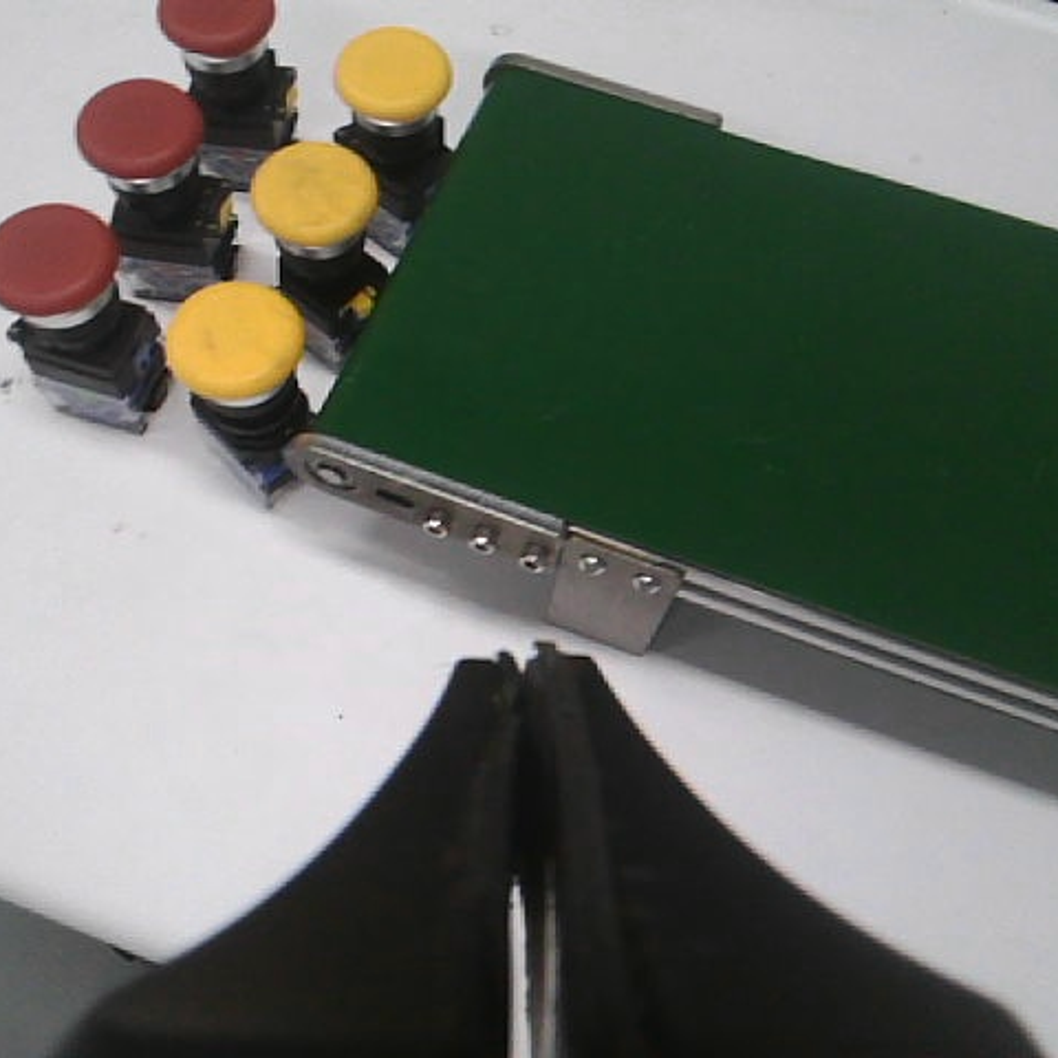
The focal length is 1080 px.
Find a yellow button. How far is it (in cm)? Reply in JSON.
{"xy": [391, 71], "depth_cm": 34.8}
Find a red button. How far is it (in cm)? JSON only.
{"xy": [51, 254], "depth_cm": 31.0}
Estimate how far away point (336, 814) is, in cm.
32.2
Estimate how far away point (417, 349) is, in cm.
31.1
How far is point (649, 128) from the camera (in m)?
0.351
